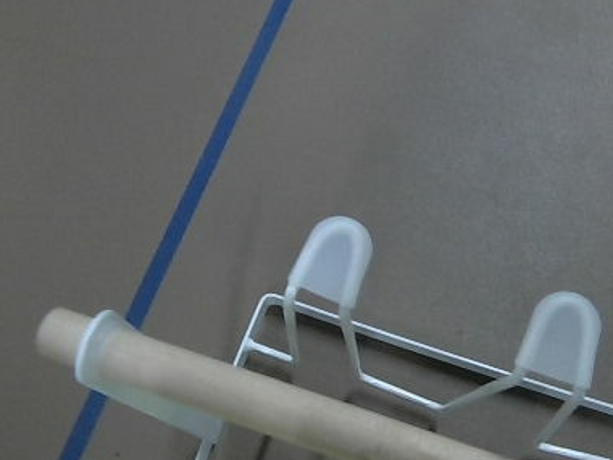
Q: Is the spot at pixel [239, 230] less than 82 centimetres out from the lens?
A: Yes
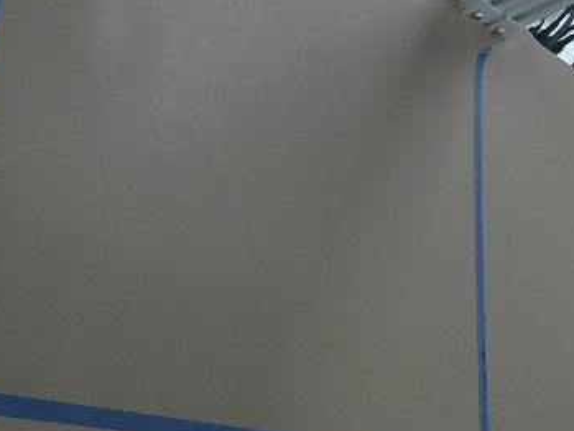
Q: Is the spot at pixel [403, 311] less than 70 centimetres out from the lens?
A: Yes
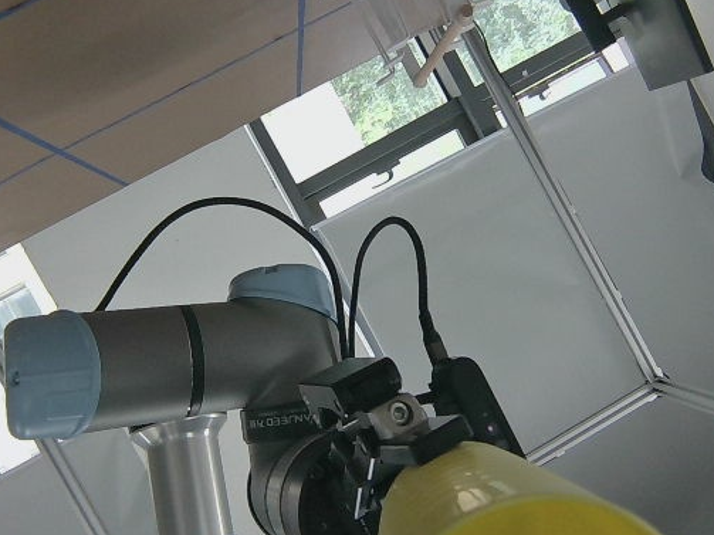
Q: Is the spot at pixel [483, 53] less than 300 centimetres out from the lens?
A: Yes
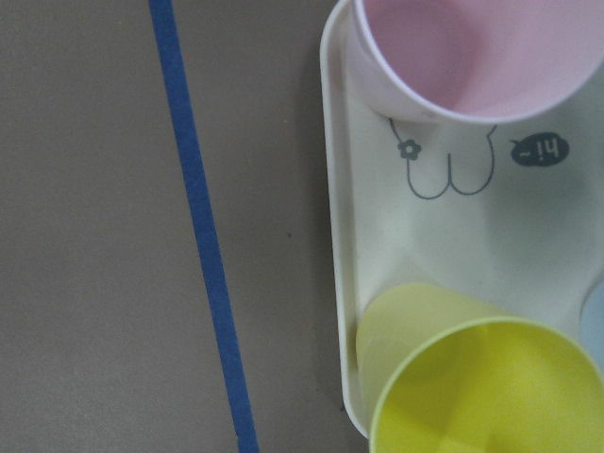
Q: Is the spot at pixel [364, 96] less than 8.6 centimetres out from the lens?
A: No
